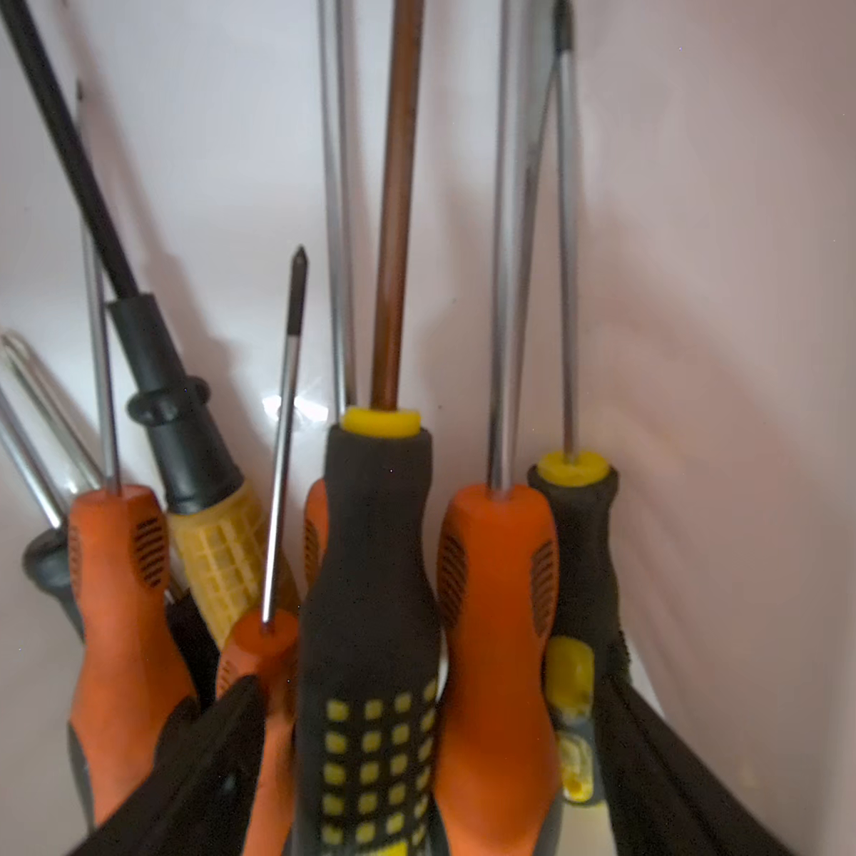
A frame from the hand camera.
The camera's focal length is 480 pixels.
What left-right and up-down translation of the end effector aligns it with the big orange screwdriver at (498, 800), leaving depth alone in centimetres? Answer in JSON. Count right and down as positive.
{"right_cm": 1.0, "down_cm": 0.6}
